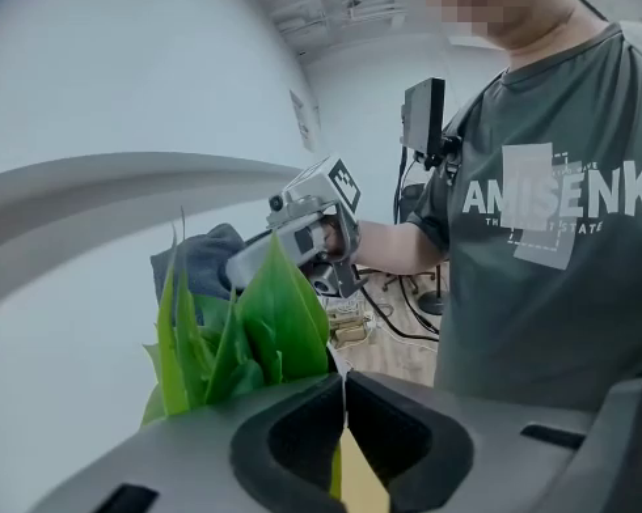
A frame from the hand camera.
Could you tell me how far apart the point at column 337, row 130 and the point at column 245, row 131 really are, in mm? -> It comes to 1933mm.
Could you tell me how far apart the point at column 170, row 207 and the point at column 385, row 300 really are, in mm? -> It comes to 2117mm.
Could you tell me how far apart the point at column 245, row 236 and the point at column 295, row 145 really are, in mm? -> It comes to 884mm.
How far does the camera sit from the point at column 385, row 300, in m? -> Its depth is about 2.155m.
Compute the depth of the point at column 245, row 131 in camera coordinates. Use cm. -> It's about 79.8cm away.
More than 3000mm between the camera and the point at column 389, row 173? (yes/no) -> no
